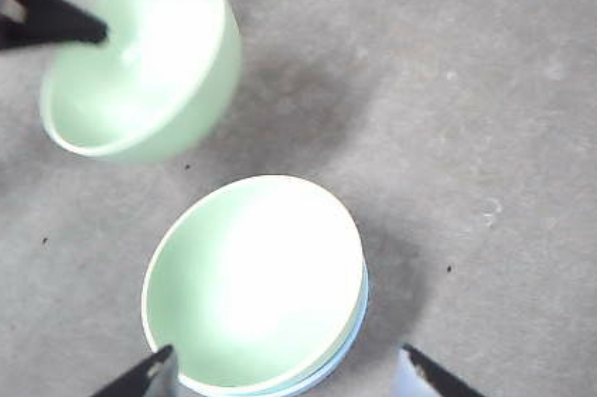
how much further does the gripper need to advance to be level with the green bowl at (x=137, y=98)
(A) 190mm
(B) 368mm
B
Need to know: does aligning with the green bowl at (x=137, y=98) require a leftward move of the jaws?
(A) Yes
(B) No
A
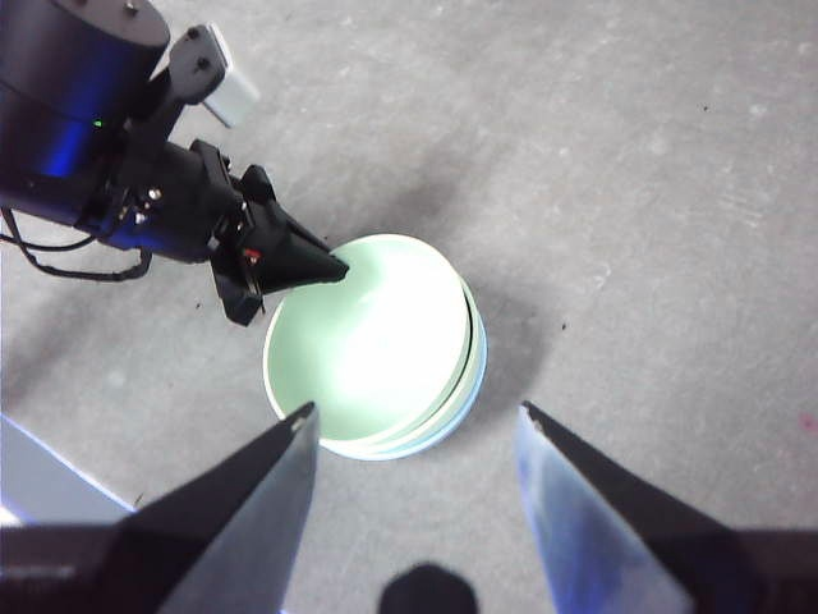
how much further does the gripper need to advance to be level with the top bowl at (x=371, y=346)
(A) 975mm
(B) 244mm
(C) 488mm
B
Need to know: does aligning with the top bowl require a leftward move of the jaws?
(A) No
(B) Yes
B
